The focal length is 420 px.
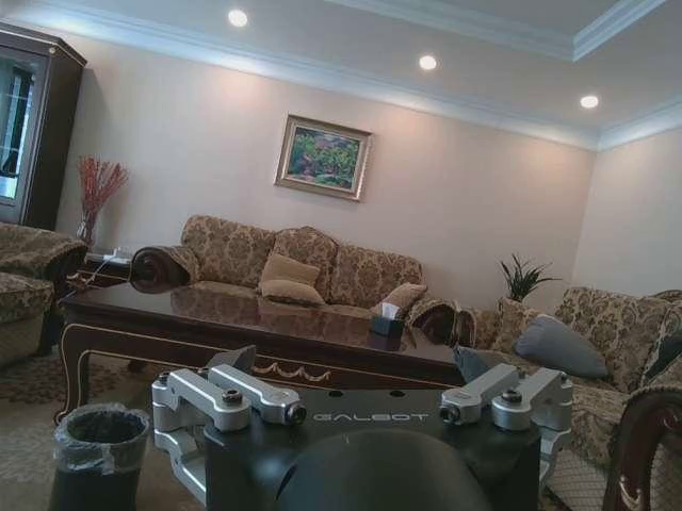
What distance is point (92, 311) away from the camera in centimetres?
161.5

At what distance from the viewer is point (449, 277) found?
399.5cm

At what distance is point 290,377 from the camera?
1.722 metres

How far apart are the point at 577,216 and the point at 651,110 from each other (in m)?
1.081

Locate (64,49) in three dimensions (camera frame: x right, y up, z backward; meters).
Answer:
(-2.177, 1.682, -3.320)

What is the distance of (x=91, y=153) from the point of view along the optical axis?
3681 mm

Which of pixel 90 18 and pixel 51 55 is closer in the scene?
pixel 51 55

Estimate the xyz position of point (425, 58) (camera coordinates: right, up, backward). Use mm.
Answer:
(732, 1635, -3379)

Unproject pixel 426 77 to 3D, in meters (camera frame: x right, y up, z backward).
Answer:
(0.811, 1.619, -3.703)

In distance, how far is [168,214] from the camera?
147.93 inches

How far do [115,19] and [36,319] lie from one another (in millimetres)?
2894

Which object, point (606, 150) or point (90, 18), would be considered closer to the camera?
point (90, 18)

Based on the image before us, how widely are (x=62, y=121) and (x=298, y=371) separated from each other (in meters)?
3.197

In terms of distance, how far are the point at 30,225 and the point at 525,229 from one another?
4.353 m

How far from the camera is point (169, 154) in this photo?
3.745 metres

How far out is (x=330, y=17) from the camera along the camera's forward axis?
3.069 m

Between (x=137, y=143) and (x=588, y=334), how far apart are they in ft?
12.543

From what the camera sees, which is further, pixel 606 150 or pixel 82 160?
pixel 606 150

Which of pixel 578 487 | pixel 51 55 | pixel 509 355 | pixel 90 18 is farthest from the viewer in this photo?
pixel 90 18

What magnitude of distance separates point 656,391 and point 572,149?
3383mm

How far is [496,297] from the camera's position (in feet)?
13.022

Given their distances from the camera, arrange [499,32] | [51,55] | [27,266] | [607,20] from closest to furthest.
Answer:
[27,266]
[607,20]
[499,32]
[51,55]

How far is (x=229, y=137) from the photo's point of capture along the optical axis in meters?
3.787
